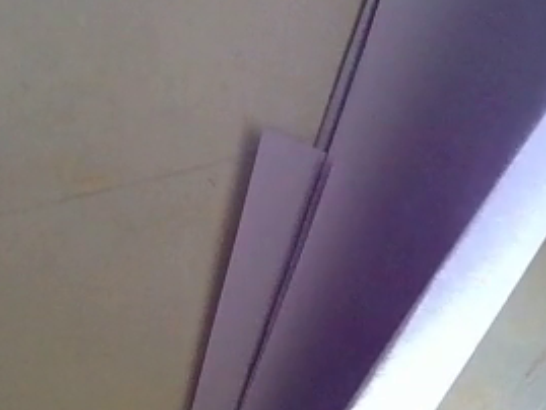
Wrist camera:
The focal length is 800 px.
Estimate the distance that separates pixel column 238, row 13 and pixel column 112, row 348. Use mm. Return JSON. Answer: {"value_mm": 36}
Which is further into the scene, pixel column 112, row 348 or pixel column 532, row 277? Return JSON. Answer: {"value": "pixel column 532, row 277"}
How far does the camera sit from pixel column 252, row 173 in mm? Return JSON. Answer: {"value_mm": 88}
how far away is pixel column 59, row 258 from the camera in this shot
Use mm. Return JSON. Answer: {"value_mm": 71}
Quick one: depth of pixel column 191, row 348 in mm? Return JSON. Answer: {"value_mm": 85}
